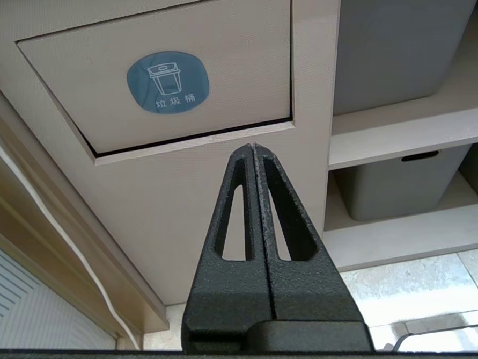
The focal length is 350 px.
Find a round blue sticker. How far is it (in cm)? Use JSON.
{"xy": [168, 81], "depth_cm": 44.2}
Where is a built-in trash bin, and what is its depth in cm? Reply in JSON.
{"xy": [394, 187], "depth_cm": 85.1}
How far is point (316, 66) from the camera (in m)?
0.443
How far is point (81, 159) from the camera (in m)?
0.510
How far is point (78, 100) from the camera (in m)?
0.446
